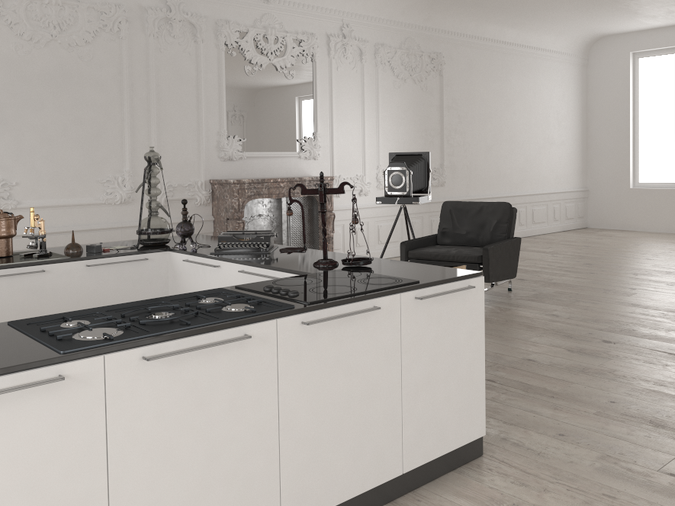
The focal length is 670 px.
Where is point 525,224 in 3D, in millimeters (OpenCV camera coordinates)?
(3407, -519, 12178)

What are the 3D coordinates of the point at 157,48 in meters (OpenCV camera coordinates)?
(-1.97, -2.23, 7.23)

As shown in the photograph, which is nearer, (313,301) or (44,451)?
(44,451)

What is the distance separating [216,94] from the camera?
776 cm

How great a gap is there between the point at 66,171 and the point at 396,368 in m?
5.06

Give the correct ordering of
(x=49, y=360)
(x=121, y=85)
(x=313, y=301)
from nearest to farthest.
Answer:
(x=49, y=360) < (x=313, y=301) < (x=121, y=85)

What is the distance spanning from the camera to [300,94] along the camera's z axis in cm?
856

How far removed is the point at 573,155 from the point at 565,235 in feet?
6.12

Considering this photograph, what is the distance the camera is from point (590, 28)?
1204 cm

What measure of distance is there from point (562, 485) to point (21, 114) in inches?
226

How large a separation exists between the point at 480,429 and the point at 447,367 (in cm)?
42

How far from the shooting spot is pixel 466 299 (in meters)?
3.12

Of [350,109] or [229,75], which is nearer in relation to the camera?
[229,75]

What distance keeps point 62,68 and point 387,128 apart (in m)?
4.60

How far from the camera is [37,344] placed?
2.07 metres

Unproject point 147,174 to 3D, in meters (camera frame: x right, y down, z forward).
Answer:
(-1.23, -0.51, 4.36)

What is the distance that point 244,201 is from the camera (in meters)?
7.62

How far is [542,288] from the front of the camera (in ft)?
24.3

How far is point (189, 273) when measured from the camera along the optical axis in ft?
13.7

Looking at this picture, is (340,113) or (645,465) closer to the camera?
(645,465)

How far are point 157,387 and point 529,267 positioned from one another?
288 inches

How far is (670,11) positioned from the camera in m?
10.7

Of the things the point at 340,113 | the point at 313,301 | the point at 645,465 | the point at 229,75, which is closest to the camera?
the point at 313,301
